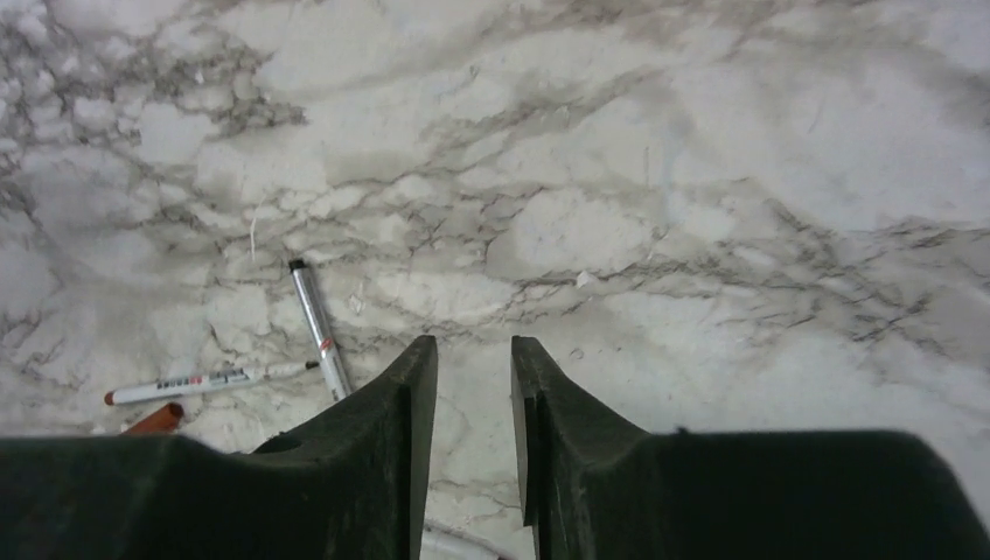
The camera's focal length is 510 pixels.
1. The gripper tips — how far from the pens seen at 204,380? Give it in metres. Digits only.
0.202
